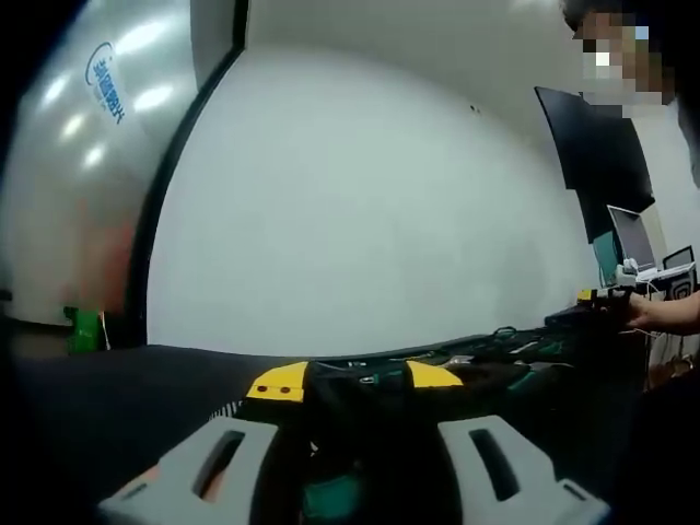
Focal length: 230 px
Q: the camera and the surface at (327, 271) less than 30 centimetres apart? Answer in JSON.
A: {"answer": false}
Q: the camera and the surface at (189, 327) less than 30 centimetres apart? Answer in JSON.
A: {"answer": false}
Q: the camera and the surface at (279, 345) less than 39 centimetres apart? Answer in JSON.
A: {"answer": false}
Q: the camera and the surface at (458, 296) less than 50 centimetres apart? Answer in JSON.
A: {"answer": false}
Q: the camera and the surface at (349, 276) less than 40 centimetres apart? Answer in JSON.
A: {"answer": false}
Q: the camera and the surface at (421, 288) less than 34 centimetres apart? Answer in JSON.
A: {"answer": false}
